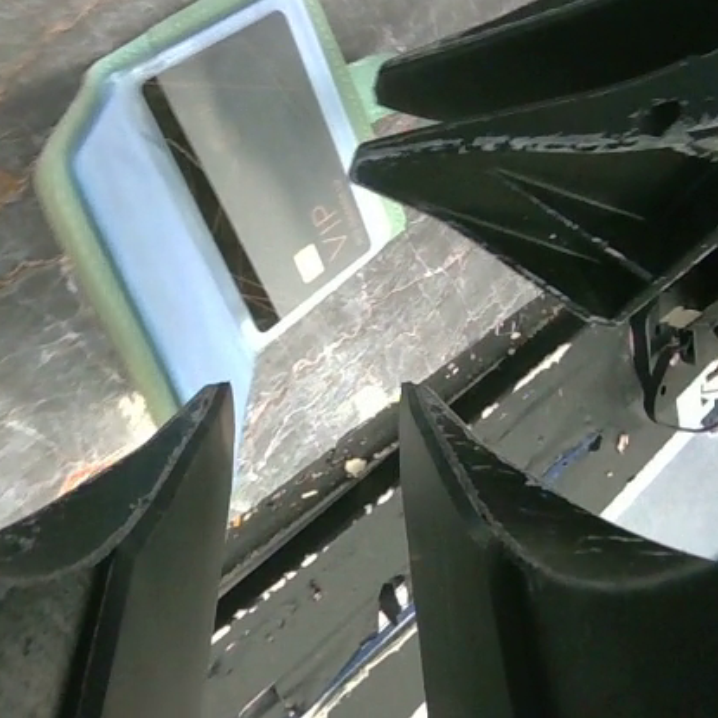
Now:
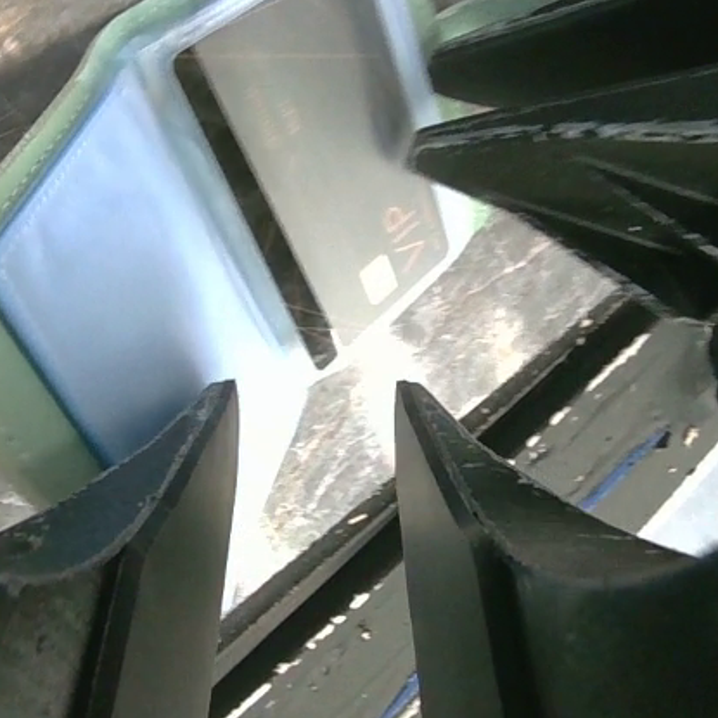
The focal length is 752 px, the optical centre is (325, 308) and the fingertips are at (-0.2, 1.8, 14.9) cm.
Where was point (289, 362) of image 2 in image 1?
[242, 331]
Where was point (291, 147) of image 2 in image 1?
[233, 155]
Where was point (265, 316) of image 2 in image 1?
[220, 291]
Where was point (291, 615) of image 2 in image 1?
[250, 574]
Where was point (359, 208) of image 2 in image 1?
[289, 205]
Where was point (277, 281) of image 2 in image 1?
[225, 257]
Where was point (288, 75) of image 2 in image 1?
[228, 100]
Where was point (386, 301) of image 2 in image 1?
[316, 282]
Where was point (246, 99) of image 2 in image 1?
[197, 117]
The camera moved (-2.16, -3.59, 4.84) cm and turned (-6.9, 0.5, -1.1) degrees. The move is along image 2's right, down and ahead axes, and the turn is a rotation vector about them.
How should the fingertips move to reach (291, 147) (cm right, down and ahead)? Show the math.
In image 1: (233, 155)
Lens distortion: small
With the camera's turn undone = (233, 155) rotated by (6.9, -0.5, 1.1) degrees = (227, 56)
Parallax in y = 56 - 147 = -91 px
Pixels from centre = 56 - 308 = -252 px
Depth = (focal length * move down - pixels from centre * move ahead) / parallax = (752 * (-3.59) - (-252) * 4.84) / (-91) = (-2699.68 - (-1219.68)) / (-91) = -1480 / (-91) = 16.3 cm
Right of the camera = (x - centre x) * depth / focal length = (291 - 325) * 16.3 / 752 = -0.7 cm
Down from the camera = (y - centre y) * depth / focal length = (147 - 308) * 16.3 / 752 = -3.5 cm
From the fingertips = (right, down, depth) - fingertips = (-0.7, -3.5, 16.3) - (-0.2, 1.8, 14.9) = (-0.5, -5.3, 1.4) cm
Between the fingers? no
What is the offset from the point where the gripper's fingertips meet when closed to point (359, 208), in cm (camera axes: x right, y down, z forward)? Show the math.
In image 1: (289, 205)
Lens distortion: small
With the camera's turn undone = (289, 205) rotated by (6.9, -0.5, 1.1) degrees = (284, 110)
Parallax in y = 110 - 208 = -98 px
Pixels from centre = 110 - 308 = -198 px
Depth = (focal length * move down - pixels from centre * move ahead) / parallax = (752 * (-3.59) - (-198) * 4.84) / (-98) = (-2699.68 - (-958.32)) / (-98) = -1741.36 / (-98) = 17.8 cm
Right of the camera = (x - centre x) * depth / focal length = (359 - 325) * 17.8 / 752 = 0.8 cm
Down from the camera = (y - centre y) * depth / focal length = (208 - 308) * 17.8 / 752 = -2.4 cm
From the fingertips = (right, down, depth) - fingertips = (0.8, -2.4, 17.8) - (-0.2, 1.8, 14.9) = (1.0, -4.2, 2.9) cm
Between the fingers? no
